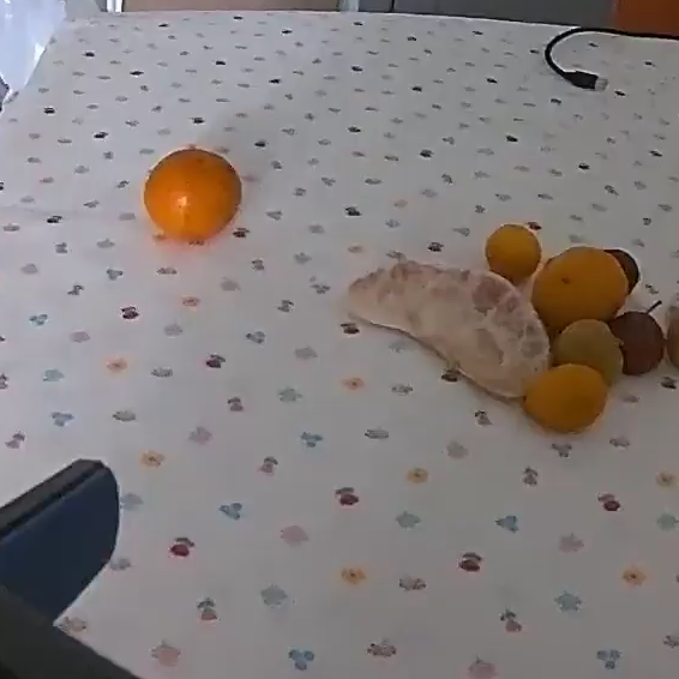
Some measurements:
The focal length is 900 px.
Operator: In the robot's view, is the orange at (x=190, y=194) narrower than 2 cm?
(a) No
(b) Yes
Robot: a
Operator: Which way sideways should the orange at (x=190, y=194) move so that it sits halfway across the photo horizontally?
(a) left
(b) right
Robot: b
